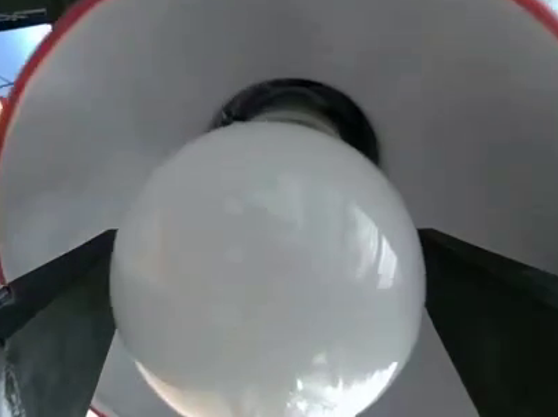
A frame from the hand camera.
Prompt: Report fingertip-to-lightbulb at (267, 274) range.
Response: The gap from the gripper tips to the lightbulb at (267, 274) is around 0.036 m.

